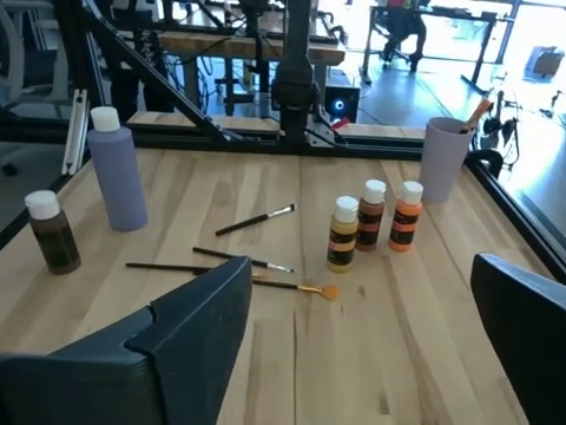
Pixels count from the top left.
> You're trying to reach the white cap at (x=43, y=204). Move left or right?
From what I can see, left.
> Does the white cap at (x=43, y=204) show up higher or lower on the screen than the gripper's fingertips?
In the picture, the white cap at (x=43, y=204) appears higher than the gripper's fingertips.
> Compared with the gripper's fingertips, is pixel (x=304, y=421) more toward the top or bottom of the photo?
Pixel (x=304, y=421) is nearer the bottom of the photo than the gripper's fingertips.
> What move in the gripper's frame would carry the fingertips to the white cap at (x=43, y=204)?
Shift 32.3 cm left, 8.3 cm down and 28.3 cm forward.
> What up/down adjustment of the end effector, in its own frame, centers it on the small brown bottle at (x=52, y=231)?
It's 11.5 cm down.
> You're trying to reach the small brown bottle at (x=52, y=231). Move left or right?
From what I can see, left.
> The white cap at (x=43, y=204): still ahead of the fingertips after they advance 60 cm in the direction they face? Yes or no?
no
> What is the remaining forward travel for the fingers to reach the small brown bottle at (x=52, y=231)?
Close to 28.5 cm.
